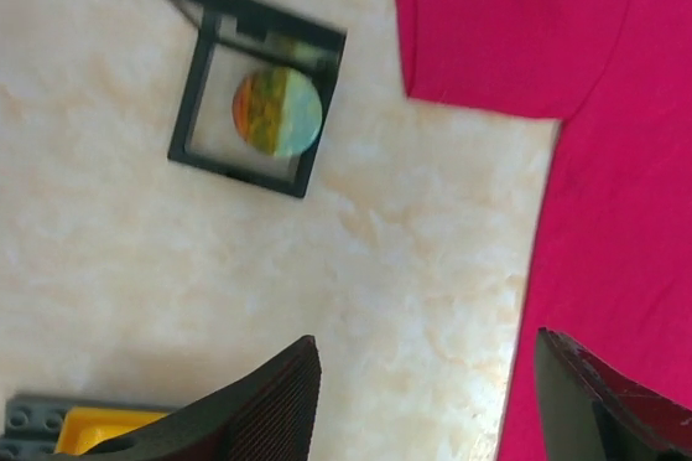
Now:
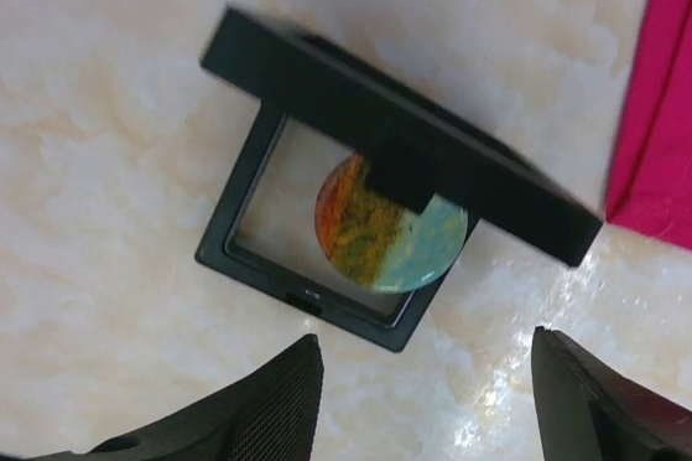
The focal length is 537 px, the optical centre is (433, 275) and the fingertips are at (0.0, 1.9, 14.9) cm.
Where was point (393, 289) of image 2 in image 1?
[287, 154]
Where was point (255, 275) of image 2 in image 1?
[206, 163]
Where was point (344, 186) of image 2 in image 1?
[245, 95]
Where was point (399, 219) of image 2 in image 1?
[281, 108]
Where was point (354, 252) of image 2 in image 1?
[260, 133]
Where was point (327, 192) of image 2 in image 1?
[237, 102]
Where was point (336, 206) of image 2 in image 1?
[243, 108]
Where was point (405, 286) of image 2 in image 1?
[295, 151]
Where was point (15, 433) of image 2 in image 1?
[68, 310]
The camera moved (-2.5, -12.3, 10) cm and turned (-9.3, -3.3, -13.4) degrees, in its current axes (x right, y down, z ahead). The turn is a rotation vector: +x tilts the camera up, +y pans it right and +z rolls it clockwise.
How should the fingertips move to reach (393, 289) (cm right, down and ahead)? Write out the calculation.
Match in image 1: (287, 154)
Lens distortion: small
With the camera's turn undone = (287, 154) rotated by (9.3, 3.3, 13.4) degrees = (356, 32)
Disparity in y = 32 - 289 = -257 px
Pixels from centre = 32 - 275 = -243 px
Depth = (focal length · move down - pixels from centre · move ahead) / disparity = (537 · (-12.3) - (-243) · 10) / (-257) = (-6605.1 - (-2430)) / (-257) = -4175.1 / (-257) = 16.2 cm
Right of the camera = (x - centre x) · depth / focal length = (393 - 433) · 16.2 / 537 = -1.2 cm
Down from the camera = (y - centre y) · depth / focal length = (289 - 275) · 16.2 / 537 = 0.4 cm
From the fingertips = (right, down, depth) - fingertips = (-1.2, 0.4, 16.2) - (0.0, 1.9, 14.9) = (-1.2, -1.5, 1.3) cm
Between the fingers? no
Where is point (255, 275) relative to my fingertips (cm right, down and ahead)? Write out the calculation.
Match in image 1: (206, 163)
Lens distortion: small
With the camera's turn undone = (206, 163) rotated by (9.3, 3.3, 13.4) degrees = (273, 23)
Disparity in y = 23 - 275 = -252 px
Pixels from centre = 23 - 275 = -252 px
Depth = (focal length · move down - pixels from centre · move ahead) / disparity = (537 · (-12.3) - (-252) · 10) / (-252) = (-6605.1 - (-2520)) / (-252) = -4085.1 / (-252) = 16.2 cm
Right of the camera = (x - centre x) · depth / focal length = (255 - 433) · 16.2 / 537 = -5.4 cm
Down from the camera = (y - centre y) · depth / focal length = (275 - 275) · 16.2 / 537 = 0.0 cm
From the fingertips = (right, down, depth) - fingertips = (-5.4, 0.0, 16.2) - (0.0, 1.9, 14.9) = (-5.4, -1.9, 1.3) cm
Between the fingers? no
